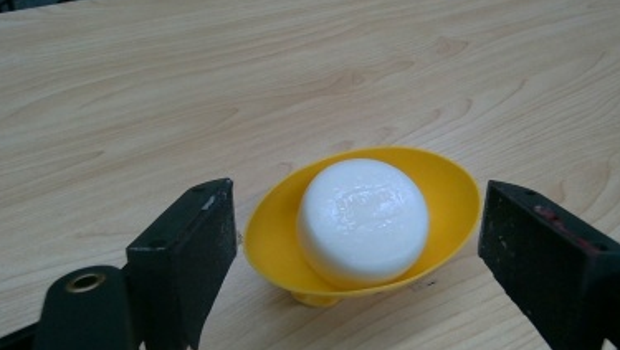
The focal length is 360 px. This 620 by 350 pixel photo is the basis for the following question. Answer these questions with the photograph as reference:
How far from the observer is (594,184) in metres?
0.265

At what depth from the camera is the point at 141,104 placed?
0.279m

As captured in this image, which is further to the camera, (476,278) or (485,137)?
(485,137)

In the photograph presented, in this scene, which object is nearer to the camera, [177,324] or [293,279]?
[177,324]

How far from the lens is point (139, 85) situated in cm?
28.9

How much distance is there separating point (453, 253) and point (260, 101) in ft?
0.614

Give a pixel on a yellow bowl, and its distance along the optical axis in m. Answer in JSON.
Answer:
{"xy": [448, 202], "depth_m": 0.196}

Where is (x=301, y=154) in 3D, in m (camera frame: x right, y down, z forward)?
(-0.006, -0.015, 0.263)

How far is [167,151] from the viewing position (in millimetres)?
258

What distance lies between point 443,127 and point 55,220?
0.919ft

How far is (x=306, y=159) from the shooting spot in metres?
0.262

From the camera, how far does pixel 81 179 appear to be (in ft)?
0.797

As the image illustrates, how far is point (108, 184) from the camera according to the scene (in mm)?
242

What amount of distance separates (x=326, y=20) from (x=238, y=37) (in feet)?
0.281

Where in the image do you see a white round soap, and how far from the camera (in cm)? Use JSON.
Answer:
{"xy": [362, 220], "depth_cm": 16.9}

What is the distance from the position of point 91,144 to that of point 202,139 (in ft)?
0.249

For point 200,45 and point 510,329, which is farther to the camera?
point 200,45

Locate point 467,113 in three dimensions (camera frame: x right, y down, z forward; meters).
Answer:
(0.132, -0.052, 0.295)

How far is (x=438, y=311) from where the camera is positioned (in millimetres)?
210
